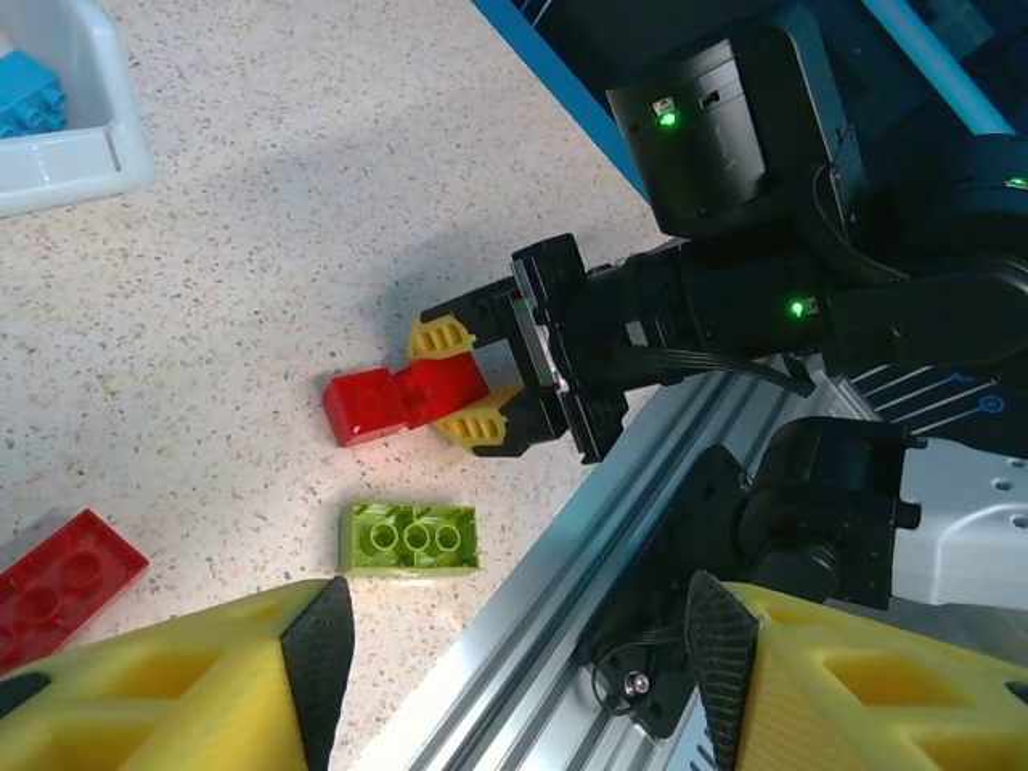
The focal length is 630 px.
Query: What would you say the width of the lime green studded plastic brick at pixel column 387, row 538 is, in cm?
Result: 3.4 cm
Query: Give the 3D distance separating the lime green studded plastic brick at pixel column 387, row 538 and the blue brick at pixel column 34, row 100. Measure in cm.
Result: 25.9 cm
Query: How big is the lime green studded plastic brick at pixel column 387, row 538 along its longest side, in cm?
Result: 6.6 cm
Query: Estimate how far from the lens the blue brick at pixel column 34, row 100 is. Measure in cm.
Result: 28.3 cm
Query: Need depth of the white bin from the camera. Measure in cm.
Result: 27.6 cm
